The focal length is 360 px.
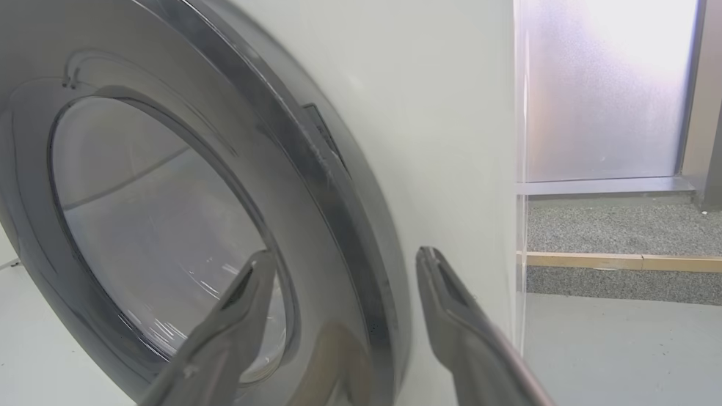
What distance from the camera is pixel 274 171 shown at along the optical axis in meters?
0.185

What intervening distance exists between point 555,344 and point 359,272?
0.765m

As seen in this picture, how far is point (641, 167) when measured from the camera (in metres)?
1.062

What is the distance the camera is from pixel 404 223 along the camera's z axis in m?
0.223

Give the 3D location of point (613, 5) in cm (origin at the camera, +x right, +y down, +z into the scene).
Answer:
(63.9, -50.3, 92.3)

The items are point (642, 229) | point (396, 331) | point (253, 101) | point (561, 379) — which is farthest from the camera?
point (642, 229)

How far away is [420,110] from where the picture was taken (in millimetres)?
194

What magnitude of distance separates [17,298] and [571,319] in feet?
6.615

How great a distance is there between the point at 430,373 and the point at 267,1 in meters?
0.264

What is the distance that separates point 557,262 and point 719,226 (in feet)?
1.315

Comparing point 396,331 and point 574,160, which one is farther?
point 574,160

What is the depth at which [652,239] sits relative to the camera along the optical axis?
0.865m

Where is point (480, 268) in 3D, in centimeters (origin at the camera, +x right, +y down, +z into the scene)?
(6.9, 3.9, 21.4)

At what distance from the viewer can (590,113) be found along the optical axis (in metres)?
1.044

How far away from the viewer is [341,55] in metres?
0.199

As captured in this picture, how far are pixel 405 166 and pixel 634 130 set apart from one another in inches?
44.03

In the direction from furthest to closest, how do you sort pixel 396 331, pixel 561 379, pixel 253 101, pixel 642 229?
1. pixel 642 229
2. pixel 561 379
3. pixel 396 331
4. pixel 253 101

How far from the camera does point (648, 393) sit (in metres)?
0.638

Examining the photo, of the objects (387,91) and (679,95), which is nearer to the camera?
(387,91)

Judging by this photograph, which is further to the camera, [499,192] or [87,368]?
[87,368]

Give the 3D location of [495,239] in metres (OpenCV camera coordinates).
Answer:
(0.074, 0.020, 0.204)

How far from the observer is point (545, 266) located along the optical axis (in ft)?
2.925

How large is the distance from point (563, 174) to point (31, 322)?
1898 mm
